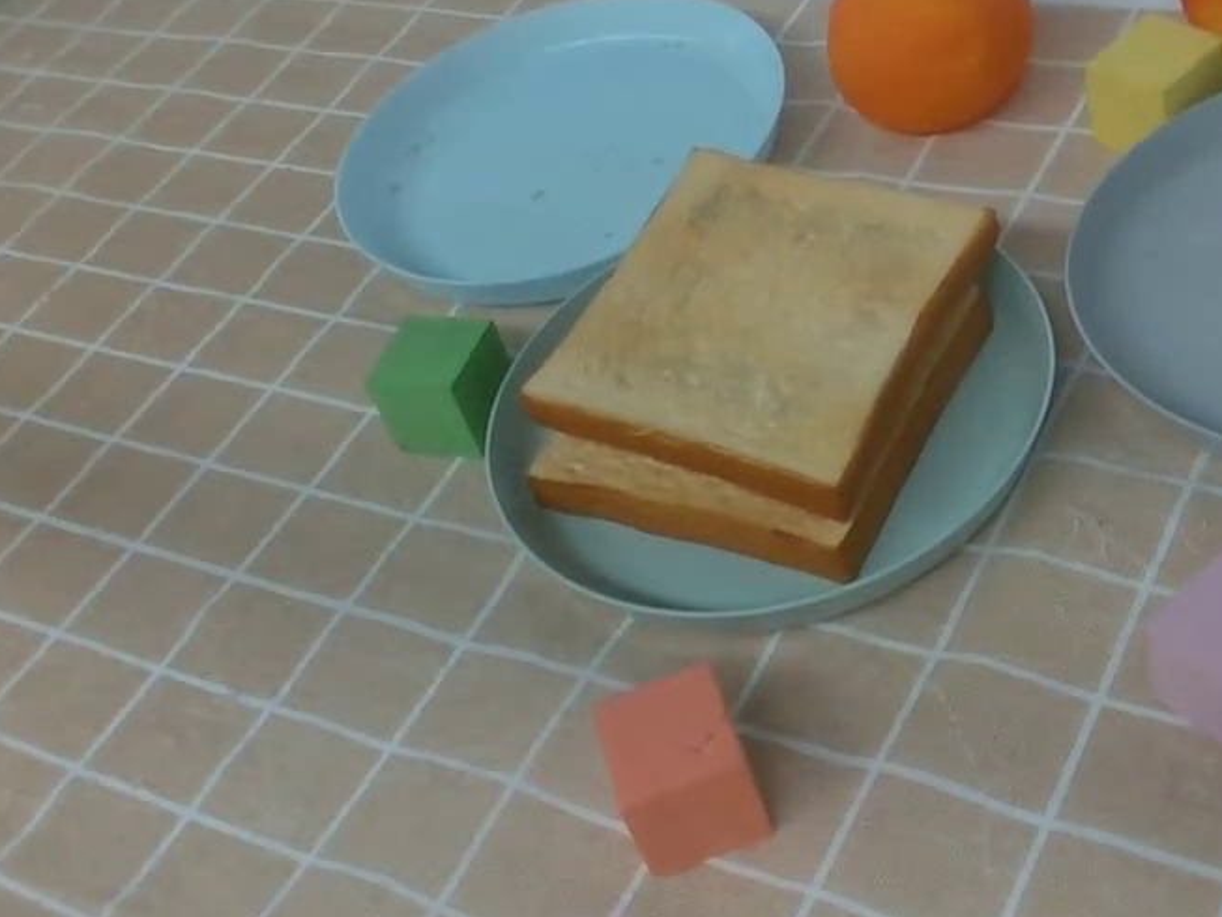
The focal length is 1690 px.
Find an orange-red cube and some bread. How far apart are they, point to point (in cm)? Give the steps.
Orange-red cube: pixel (672, 751), depth ~ 43.3 cm
Bread: pixel (730, 367), depth ~ 51.8 cm
Difference across the image ~ 10.4 cm
Depth difference = 51.8 - 43.3 = 8.5 cm
Total distance = sqrt(difference across the image**2 + depth difference**2) = sqrt(10.4**2 + 8.5**2) = 13.4 cm
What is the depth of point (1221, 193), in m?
0.57
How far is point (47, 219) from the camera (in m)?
0.76
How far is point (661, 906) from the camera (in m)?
0.44
